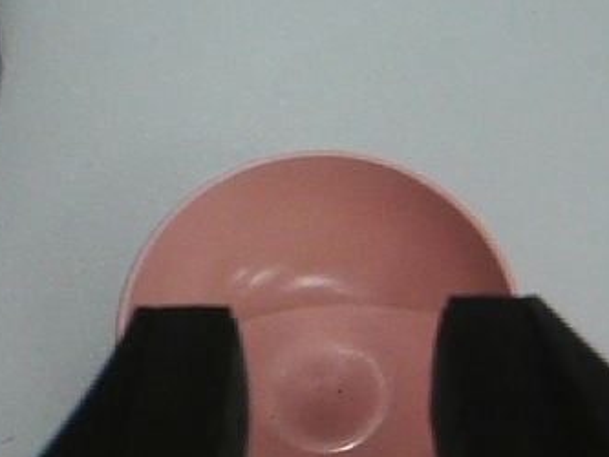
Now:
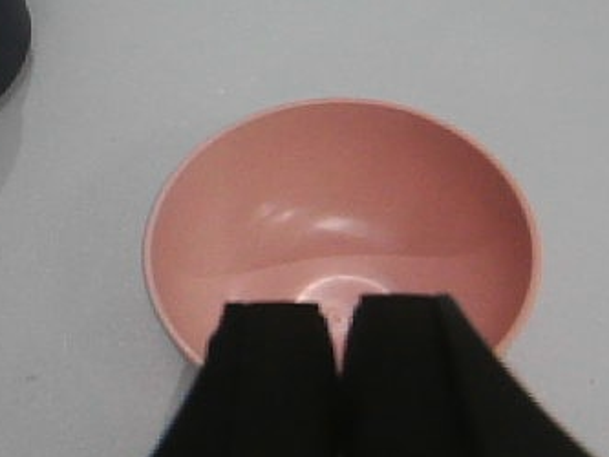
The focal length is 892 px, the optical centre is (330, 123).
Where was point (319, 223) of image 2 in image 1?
[297, 280]
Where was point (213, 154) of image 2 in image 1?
[190, 210]
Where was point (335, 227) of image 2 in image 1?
[314, 283]
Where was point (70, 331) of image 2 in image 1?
[47, 388]
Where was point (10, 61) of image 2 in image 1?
out of view
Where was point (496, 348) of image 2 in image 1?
hidden
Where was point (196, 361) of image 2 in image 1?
hidden
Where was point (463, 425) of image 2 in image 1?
on the gripper
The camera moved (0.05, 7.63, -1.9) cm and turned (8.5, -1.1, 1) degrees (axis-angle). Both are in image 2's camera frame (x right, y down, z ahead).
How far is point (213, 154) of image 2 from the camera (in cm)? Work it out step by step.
Same point in image 1: (190, 210)
Lens distortion: small
Corrected for the turn = (190, 210) rotated by (-8.5, 1.1, -1) degrees = (207, 348)
Parallax in y = 348 - 154 = 194 px
Pixels from centre = 348 - 123 = 225 px
Depth = (focal length * move down - pixels from centre * move ahead) / parallax = (892 * 7.63 - 225 * (-1.9)) / 194 = (6805.96 - (-427.5)) / 194 = 7233.46 / 194 = 37.3 cm
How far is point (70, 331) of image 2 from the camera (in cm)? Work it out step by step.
Same point in image 1: (47, 388)
Lens distortion: small
Corrected for the turn = (47, 388) rotated by (-8.5, 1.1, -1) degrees = (56, 543)
Parallax in y = 543 - 331 = 212 px
Pixels from centre = 543 - 123 = 420 px
Depth = (focal length * move down - pixels from centre * move ahead) / parallax = (892 * 7.63 - 420 * (-1.9)) / 212 = (6805.96 - (-798)) / 212 = 7603.96 / 212 = 35.9 cm
